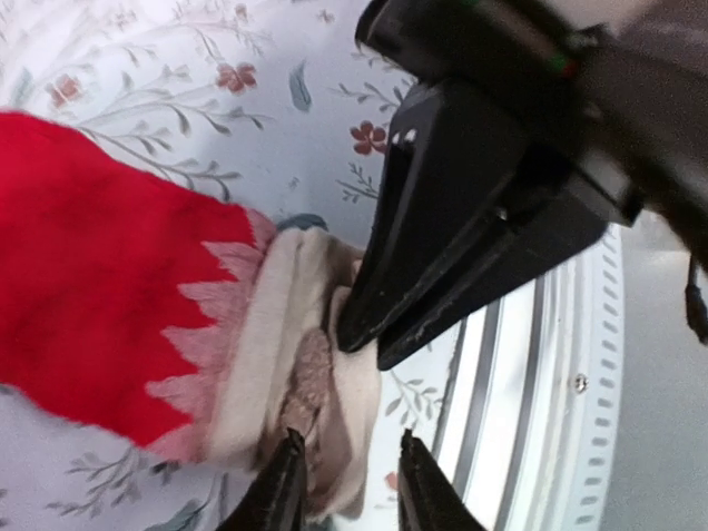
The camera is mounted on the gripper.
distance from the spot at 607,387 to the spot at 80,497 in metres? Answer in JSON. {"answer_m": 0.244}
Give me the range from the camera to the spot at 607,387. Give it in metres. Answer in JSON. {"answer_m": 0.174}
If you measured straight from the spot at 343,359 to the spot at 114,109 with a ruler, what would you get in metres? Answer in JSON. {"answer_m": 0.123}
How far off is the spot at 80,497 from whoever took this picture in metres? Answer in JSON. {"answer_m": 0.080}
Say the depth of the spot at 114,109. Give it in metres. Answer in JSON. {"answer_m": 0.116}
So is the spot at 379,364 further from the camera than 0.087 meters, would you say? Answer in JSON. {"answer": true}
